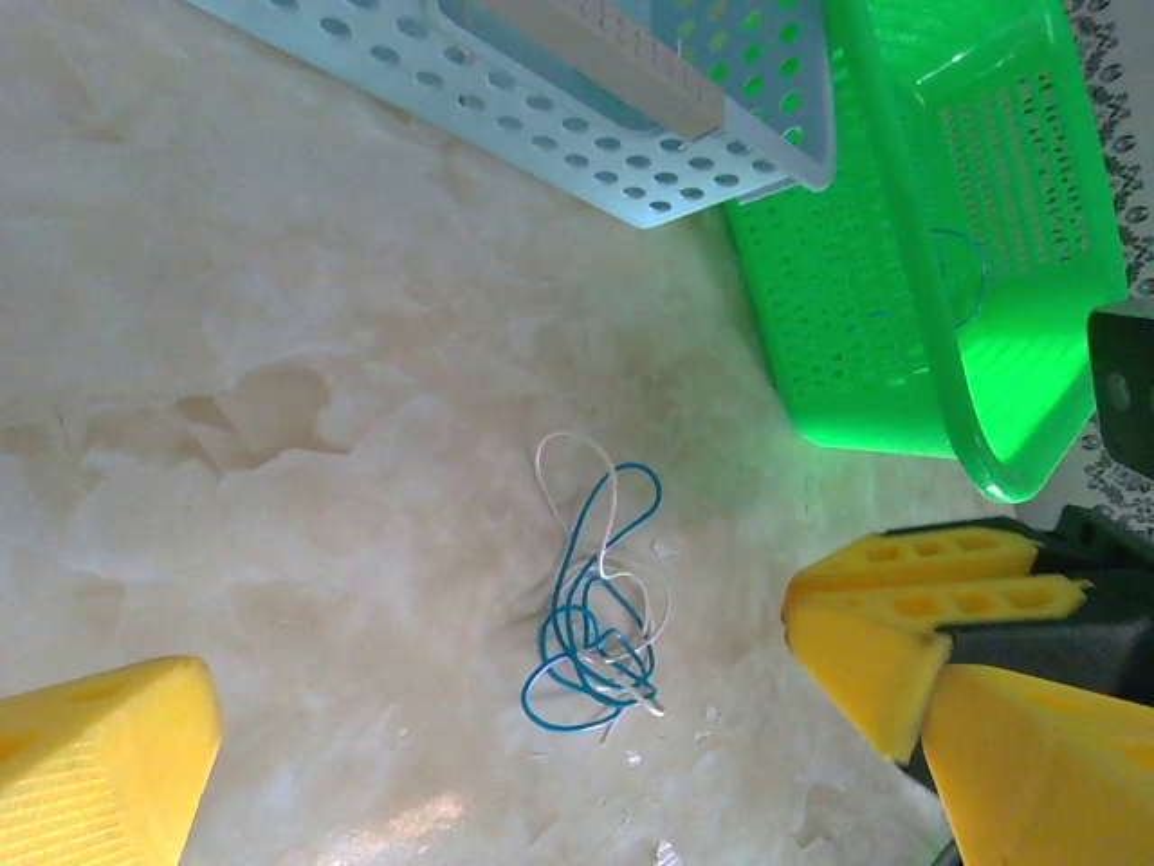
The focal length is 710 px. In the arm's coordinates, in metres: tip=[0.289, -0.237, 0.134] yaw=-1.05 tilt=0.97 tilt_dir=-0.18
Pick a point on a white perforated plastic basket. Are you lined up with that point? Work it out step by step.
White perforated plastic basket: at (446, 62)
Where the gripper would land, going straight down: (247, 649)
Offset right in the picture ≈ 0.022 m
Offset up in the picture ≈ 0.159 m
Picture right, in the arm's axes = (cos(yaw), sin(yaw)) = (cos(-1.05), sin(-1.05)) = (0.498, -0.867)
Picture up, in the arm's axes = (-sin(yaw), cos(yaw)) = (0.867, 0.498)
Move = offset right × picture right + offset up × picture up = 0.022 × (0.498, -0.867) + 0.159 × (0.867, 0.498) = (0.149, 0.060) m
Goal = tip + move = (0.289, -0.237) + (0.149, 0.060) = (0.438, -0.177) m
Distance to move = √(0.149² + 0.060²) = 0.161 m
Lined up (within 0.02 m)? 0.161 ≥ 0.02, so no
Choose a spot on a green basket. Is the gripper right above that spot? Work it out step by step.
Green basket: at (927, 289)
Where the gripper would land, going straight down: (247, 649)
Offset right in the picture ≈ 0.186 m
Offset up in the picture ≈ 0.123 m
Picture right, in the arm's axes = (cos(yaw), sin(yaw)) = (cos(-1.05), sin(-1.05)) = (0.498, -0.867)
Picture up, in the arm's axes = (-sin(yaw), cos(yaw)) = (0.867, 0.498)
Move = offset right × picture right + offset up × picture up = 0.186 × (0.498, -0.867) + 0.123 × (0.867, 0.498) = (0.199, -0.100) m
Goal = tip + move = (0.289, -0.237) + (0.199, -0.100) = (0.488, -0.337) m
Distance to move = √(0.199² + (-0.100)²) = 0.223 m
Lined up (within 0.02 m)? 0.223 ≥ 0.02, so no
